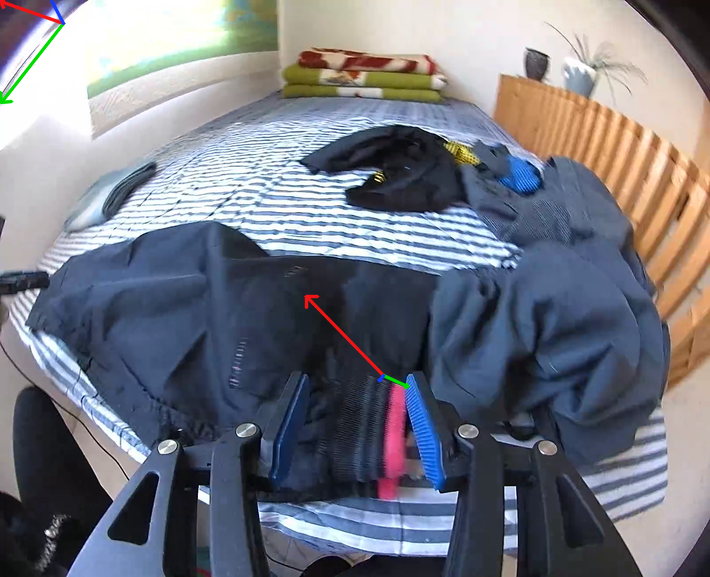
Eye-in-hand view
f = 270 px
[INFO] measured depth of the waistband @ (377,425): 14.9 cm
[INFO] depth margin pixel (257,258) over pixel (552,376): 9.5 cm
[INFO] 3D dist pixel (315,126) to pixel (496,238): 61.4 cm
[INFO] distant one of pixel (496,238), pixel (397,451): pixel (496,238)
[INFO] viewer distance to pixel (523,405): 14.7 cm
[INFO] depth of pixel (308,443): 14.5 cm
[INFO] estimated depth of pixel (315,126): 65.0 cm
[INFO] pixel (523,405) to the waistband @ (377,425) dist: 10.0 cm
